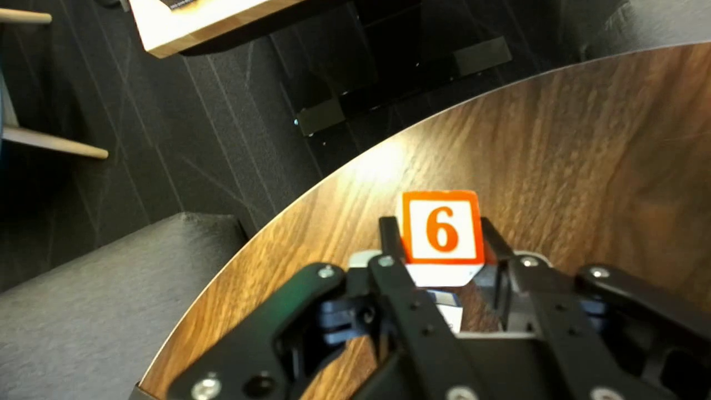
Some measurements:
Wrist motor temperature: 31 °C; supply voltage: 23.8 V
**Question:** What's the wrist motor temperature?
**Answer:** 31 °C

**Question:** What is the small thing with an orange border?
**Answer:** It is a block with a number printed on it.

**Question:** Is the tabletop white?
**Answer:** No, it's brown wood.

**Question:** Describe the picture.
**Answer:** A black gripper holds an orange and white block marked with a 6 over a round wooden table, with grey seating and a dark floor around it.

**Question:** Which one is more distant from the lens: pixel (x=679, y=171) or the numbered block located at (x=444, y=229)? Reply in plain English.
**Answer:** Pixel (x=679, y=171) is further away.

